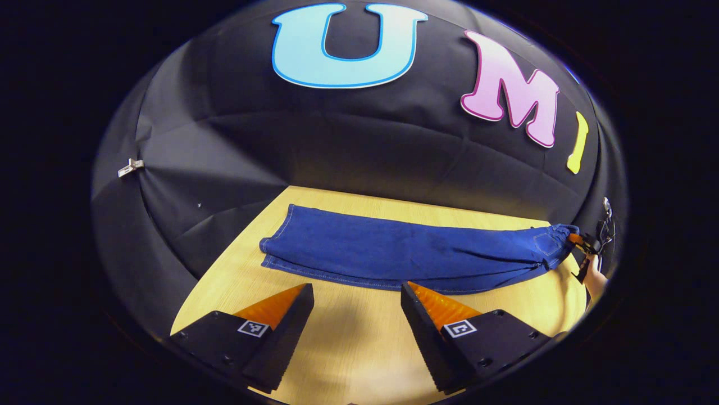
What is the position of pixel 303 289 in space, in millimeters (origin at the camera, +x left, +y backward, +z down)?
(46, -130, 79)

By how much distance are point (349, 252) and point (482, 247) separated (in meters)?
0.348

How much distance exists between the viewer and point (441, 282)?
1.037 feet

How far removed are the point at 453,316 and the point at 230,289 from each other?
0.367 metres

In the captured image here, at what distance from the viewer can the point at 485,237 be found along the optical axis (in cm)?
40.9

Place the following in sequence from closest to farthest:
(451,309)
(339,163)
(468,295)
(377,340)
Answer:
1. (451,309)
2. (377,340)
3. (468,295)
4. (339,163)

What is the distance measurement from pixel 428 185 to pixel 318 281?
1.282 ft

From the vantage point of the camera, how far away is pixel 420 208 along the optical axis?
1.706 ft

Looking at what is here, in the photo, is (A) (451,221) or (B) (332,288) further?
(A) (451,221)

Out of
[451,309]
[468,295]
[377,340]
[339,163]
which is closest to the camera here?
[451,309]

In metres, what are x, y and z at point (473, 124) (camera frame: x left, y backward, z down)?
(-0.259, -0.305, -0.209)

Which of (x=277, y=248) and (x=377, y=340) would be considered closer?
(x=377, y=340)

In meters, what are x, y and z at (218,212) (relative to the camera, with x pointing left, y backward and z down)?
(0.504, -0.506, 0.027)

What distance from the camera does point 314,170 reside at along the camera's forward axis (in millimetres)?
488

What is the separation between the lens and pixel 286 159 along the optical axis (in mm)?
459

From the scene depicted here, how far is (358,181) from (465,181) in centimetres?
30.8

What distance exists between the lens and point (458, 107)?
0.932ft

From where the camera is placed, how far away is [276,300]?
106mm

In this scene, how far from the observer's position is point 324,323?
0.233 metres

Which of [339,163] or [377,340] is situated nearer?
[377,340]

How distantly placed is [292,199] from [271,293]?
12.87 inches

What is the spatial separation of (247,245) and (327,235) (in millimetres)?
196

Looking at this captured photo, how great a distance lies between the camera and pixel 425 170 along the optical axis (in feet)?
1.421
